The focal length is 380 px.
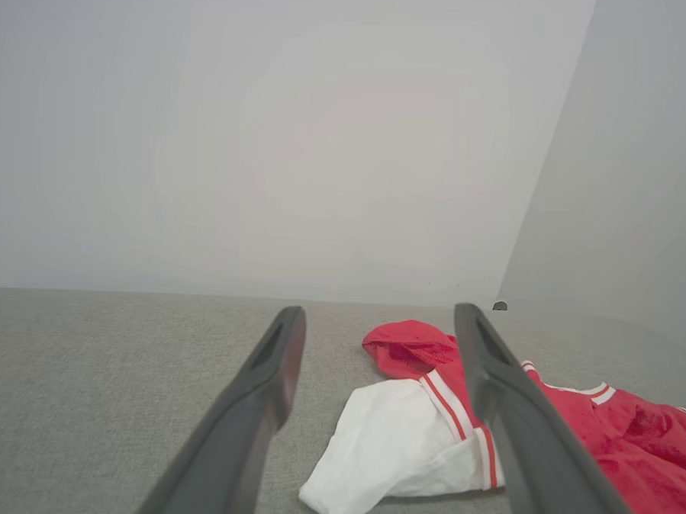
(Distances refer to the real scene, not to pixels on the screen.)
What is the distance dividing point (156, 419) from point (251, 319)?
134mm

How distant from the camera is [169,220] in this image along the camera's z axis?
0.57 m

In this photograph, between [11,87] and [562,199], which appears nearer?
[11,87]

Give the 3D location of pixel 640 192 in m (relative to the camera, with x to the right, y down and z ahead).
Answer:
(0.613, -0.134, 0.695)

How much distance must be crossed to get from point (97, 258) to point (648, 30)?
962 millimetres

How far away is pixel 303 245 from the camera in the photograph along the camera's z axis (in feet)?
2.05

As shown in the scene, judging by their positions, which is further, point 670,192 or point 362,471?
point 670,192

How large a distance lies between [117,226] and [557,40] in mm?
725

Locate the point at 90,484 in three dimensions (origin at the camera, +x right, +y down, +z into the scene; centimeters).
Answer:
(-14.5, 13.1, 22.5)

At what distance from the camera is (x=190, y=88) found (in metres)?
0.50

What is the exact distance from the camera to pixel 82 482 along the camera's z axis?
22.6 cm

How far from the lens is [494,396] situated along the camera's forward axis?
0.219 ft

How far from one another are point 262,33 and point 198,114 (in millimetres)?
136

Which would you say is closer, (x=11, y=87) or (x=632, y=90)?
(x=11, y=87)

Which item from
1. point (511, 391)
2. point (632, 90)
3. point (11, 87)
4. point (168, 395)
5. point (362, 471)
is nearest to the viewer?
point (511, 391)

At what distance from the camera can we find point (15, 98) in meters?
0.47

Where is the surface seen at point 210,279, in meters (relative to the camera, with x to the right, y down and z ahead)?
(-0.209, 0.036, 0.623)

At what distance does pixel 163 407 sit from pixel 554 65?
691mm

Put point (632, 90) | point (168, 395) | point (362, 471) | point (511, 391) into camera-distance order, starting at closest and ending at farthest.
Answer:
point (511, 391)
point (362, 471)
point (168, 395)
point (632, 90)

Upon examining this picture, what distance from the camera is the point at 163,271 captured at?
603 millimetres

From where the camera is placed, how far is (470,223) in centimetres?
65.6

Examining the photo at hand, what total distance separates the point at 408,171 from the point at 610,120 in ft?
1.31

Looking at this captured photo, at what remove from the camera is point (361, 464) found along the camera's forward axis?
0.759 ft
